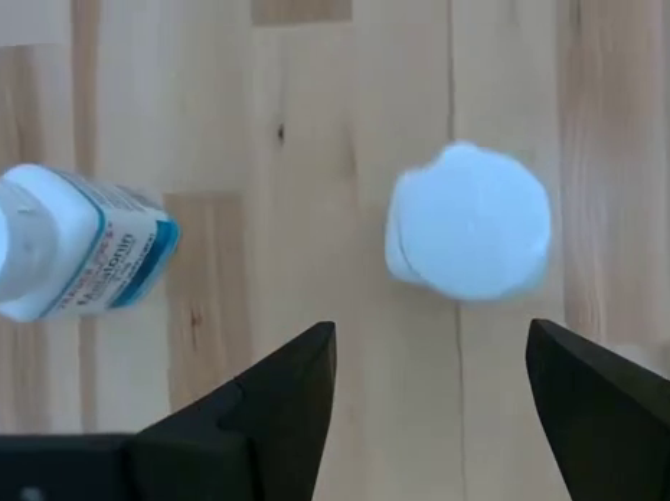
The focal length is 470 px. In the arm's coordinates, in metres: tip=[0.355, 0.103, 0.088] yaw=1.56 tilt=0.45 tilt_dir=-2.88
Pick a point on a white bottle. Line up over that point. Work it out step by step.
White bottle: at (49, 244)
Spot straight below the gripper: (444, 322)
Gap right in the image ≈ -0.122 m
Gap up in the image ≈ 0.027 m
Image right, in the arm's axes = (cos(yaw), sin(yaw)) = (cos(1.56), sin(1.56)) = (0.011, 1.000)
Image up, in the arm's axes = (-sin(yaw), cos(yaw)) = (-1.000, 0.011)
Move = gap right × image right + gap up × image up = -0.122 × (0.011, 1.000) + 0.027 × (-1.000, 0.011) = (-0.028, -0.122) m
Target = tip + move = (0.355, 0.103) + (-0.028, -0.122) = (0.327, -0.019) m
Length of the move = √((-0.028)² + (-0.122)²) = 0.125 m
Already lined up (within 0.02 m)? 0.125 ≥ 0.02, so no
